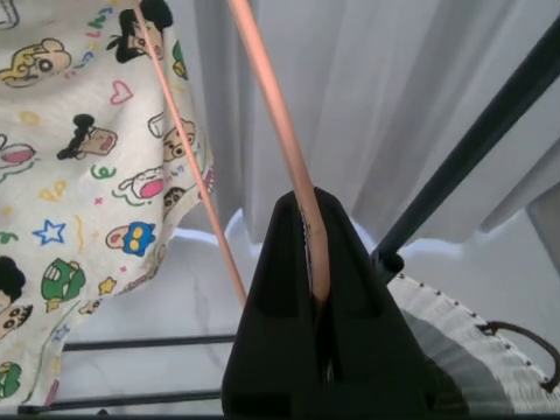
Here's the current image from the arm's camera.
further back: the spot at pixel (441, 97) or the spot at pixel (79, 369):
The spot at pixel (79, 369)
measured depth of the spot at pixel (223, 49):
0.64 m
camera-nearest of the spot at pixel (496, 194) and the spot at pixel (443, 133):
The spot at pixel (443, 133)
